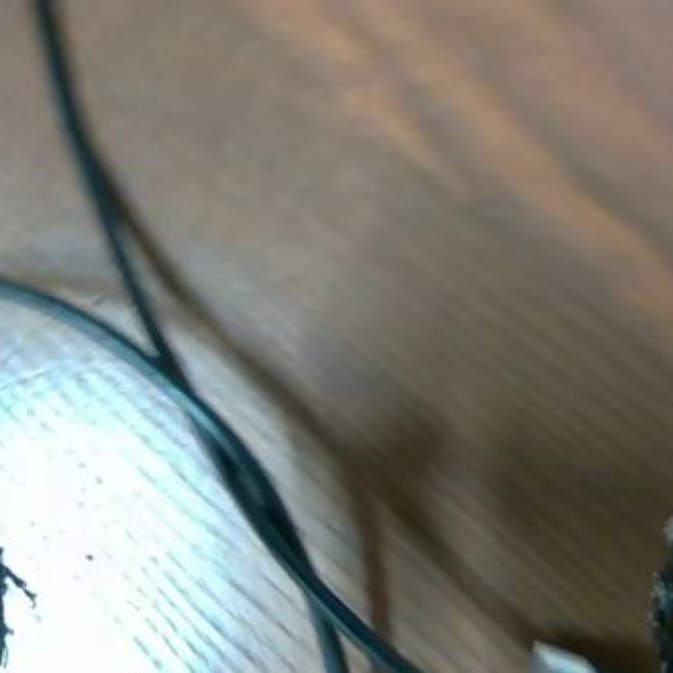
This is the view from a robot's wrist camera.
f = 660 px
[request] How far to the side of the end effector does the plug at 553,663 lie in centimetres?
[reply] 5.7 to the right
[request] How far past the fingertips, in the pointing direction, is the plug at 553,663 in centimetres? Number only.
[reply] 4.2
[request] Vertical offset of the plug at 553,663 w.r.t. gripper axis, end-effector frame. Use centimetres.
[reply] 5.9 down
